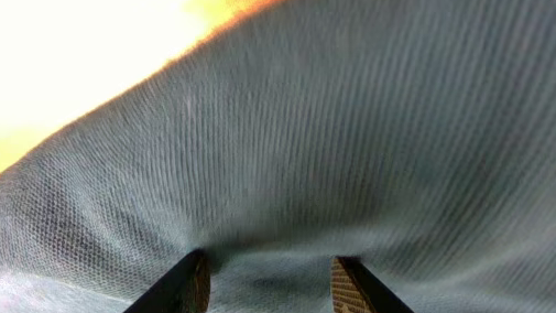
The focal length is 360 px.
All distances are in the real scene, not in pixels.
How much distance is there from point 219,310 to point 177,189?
5.2cm

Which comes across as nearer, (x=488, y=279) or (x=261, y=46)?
(x=261, y=46)

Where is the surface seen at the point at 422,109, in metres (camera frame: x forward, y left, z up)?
(0.075, -0.030, 0.010)

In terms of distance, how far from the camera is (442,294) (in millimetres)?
102

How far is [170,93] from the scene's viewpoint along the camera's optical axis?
0.278 feet

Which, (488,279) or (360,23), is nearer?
(360,23)

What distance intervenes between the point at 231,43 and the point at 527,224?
7.9 centimetres

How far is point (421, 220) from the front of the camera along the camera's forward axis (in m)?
0.089

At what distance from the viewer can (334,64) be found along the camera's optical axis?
74mm

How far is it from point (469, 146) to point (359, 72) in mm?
29

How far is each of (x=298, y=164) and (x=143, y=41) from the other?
0.047 meters

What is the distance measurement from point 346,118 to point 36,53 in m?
0.081

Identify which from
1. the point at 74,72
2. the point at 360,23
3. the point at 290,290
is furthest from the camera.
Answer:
the point at 290,290

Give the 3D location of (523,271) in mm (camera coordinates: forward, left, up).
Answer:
(91, -61, -29)

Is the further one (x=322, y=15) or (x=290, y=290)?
(x=290, y=290)

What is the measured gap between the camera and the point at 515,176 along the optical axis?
0.078 m

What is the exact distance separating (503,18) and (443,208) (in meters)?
0.043

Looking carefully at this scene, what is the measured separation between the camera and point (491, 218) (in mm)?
84

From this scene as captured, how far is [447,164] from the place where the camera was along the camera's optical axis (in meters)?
0.080

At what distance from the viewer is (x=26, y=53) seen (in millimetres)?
91

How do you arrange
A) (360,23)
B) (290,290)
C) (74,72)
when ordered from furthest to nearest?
(290,290) > (74,72) > (360,23)

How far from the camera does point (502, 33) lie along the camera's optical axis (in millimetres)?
64

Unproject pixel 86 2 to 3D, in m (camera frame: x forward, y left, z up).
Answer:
(0.080, 0.045, 0.036)
